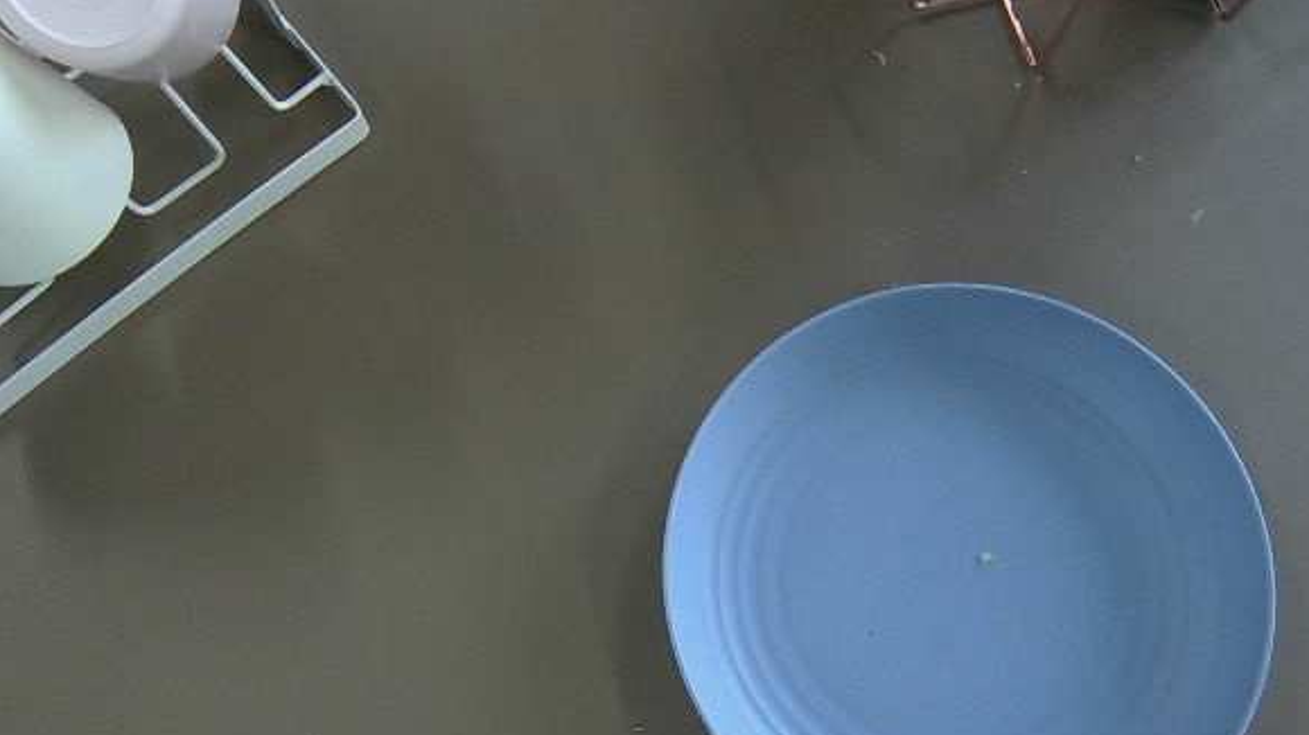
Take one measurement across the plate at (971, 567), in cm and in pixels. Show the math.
Actual span ≈ 22.6 cm
Edges: (664, 586), (1274, 586)
Apparent span = 1274 - 664 = 610 px
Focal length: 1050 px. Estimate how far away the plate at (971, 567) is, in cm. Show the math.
Distance from the camera = focal length × actual span / apparent span = 1050 × 22.6 / 610 = 38.9 cm
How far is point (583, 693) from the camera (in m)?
0.410
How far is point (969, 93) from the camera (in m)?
0.457
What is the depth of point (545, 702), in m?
0.409
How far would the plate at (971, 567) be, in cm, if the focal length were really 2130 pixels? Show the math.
Distance from the camera = focal length × actual span / apparent span = 2130 × 22.6 / 610 = 78.9 cm
